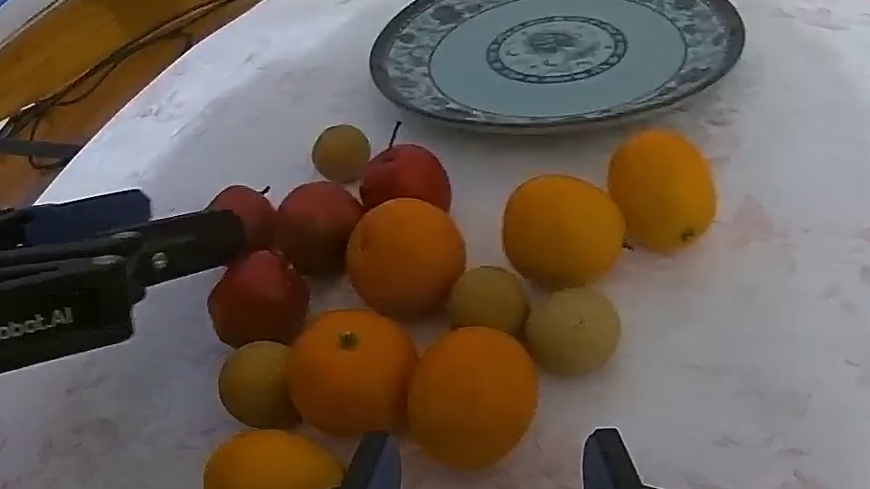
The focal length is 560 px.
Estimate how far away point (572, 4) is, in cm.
27.3
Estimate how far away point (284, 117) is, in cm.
26.3
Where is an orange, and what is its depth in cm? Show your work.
Position in the image: (475, 386)
Edge pixels: (450, 464), (495, 330)
Size in the image = sqrt((495 - 450)^2 + (464 - 330)^2) = 141 px
True size: about 3.5 cm
Depth = focal length * true size / size in the image = 560 * 3.5 / 141 = 13.9 cm
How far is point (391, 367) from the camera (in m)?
0.143
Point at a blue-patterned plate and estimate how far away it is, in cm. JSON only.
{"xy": [545, 42], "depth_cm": 25.1}
